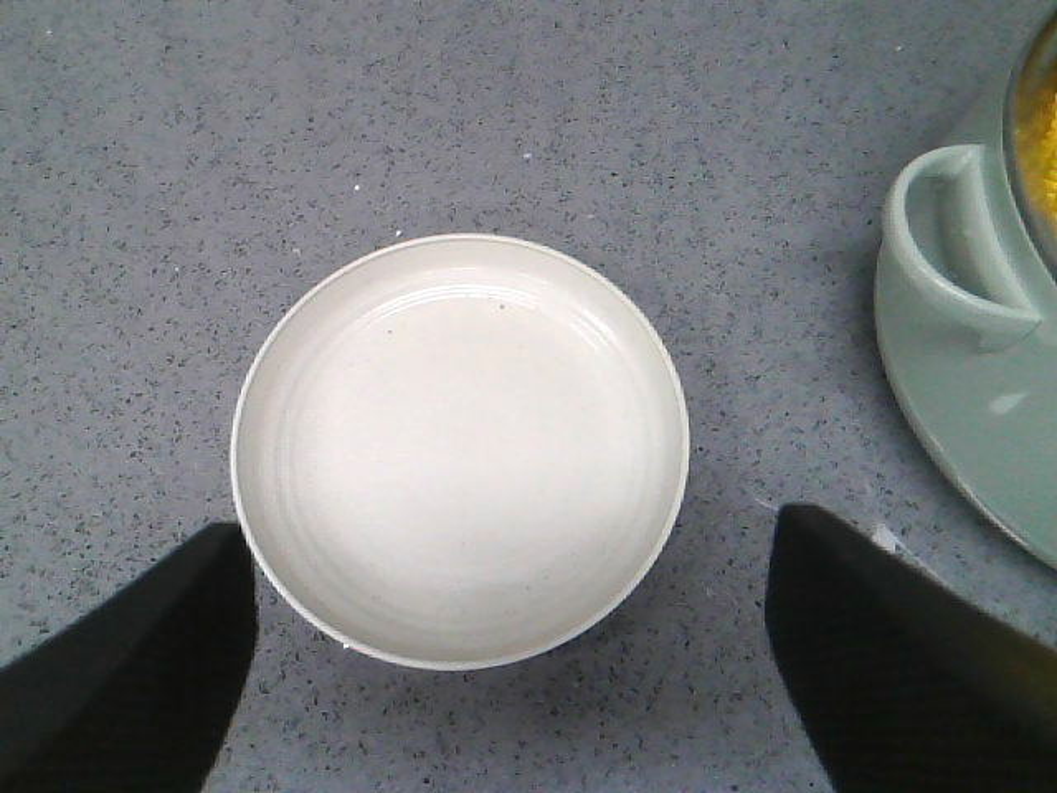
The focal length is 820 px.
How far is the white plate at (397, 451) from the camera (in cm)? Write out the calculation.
Actual size ≈ 19.3 cm
Edges: (230, 451), (689, 451)
Size in the image = 689 - 230 = 459 px
Depth = focal length · actual size / size in the image = 820 · 19.3 / 459 = 34.5 cm
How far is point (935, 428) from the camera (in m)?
0.333
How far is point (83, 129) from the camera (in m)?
0.463
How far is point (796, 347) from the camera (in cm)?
39.7
